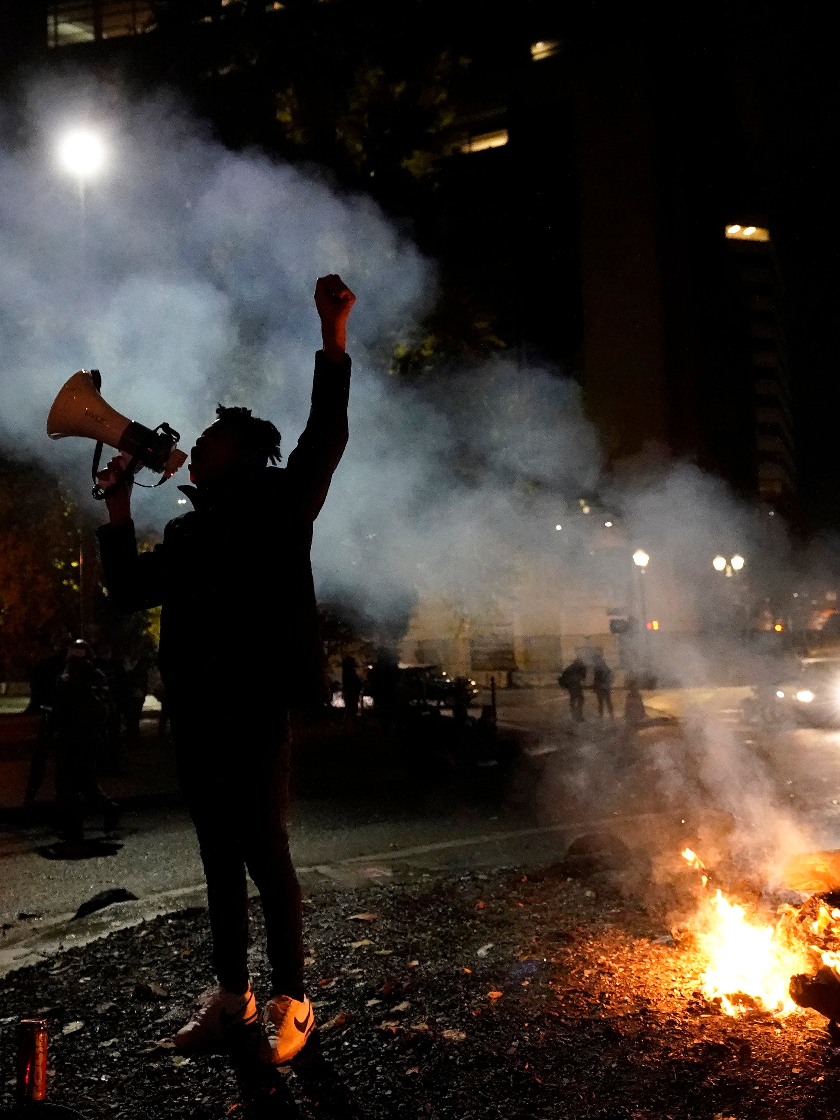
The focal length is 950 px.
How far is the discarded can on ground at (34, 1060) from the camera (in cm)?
201.8
